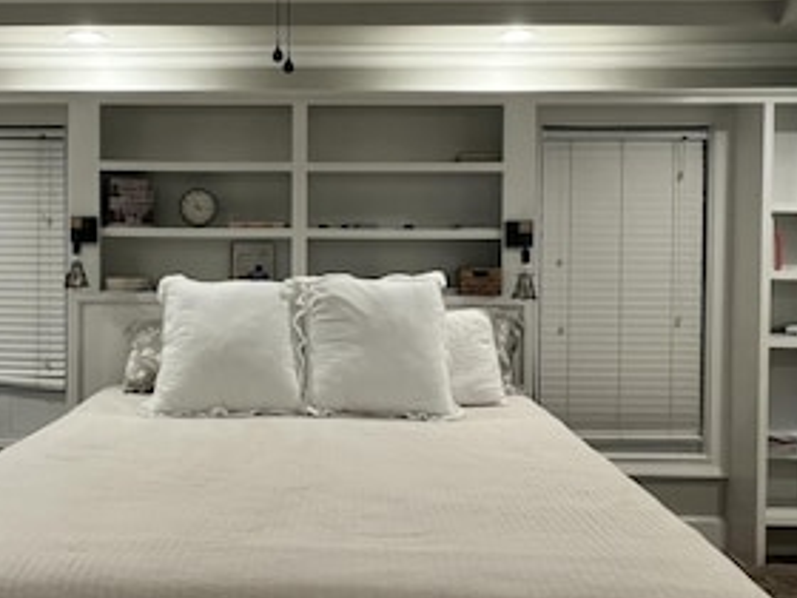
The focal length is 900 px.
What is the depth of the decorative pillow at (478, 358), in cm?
328.1
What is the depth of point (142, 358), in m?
3.479
